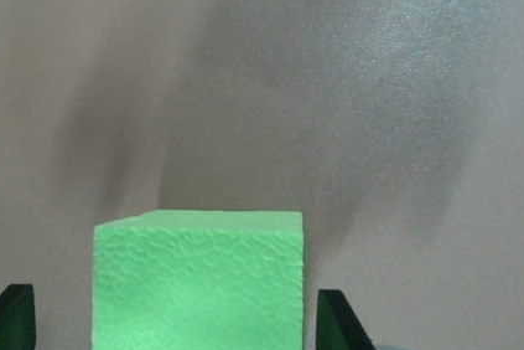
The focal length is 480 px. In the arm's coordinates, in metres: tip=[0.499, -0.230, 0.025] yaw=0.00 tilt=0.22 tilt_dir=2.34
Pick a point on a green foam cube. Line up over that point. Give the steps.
Green foam cube: at (200, 313)
Going straight down, the gripper lands at: (176, 313)
Offset right in the picture ≈ 0.013 m
Offset up in the picture ≈ 0.009 m
Picture right, in the arm's axes = (cos(yaw), sin(yaw)) = (cos(0.00), sin(0.00)) = (1.000, 0.000)
Picture up, in the arm's axes = (-sin(yaw), cos(yaw)) = (0.000, 1.000)
Move = offset right × picture right + offset up × picture up = 0.013 × (1.000, 0.000) + 0.009 × (0.000, 1.000) = (0.013, 0.009) m
Target = tip + move = (0.499, -0.230) + (0.013, 0.009) = (0.512, -0.221) m
Length of the move = √(0.013² + 0.009²) = 0.016 m
Already lined up (within 0.02 m)? 0.016 < 0.02, so yes
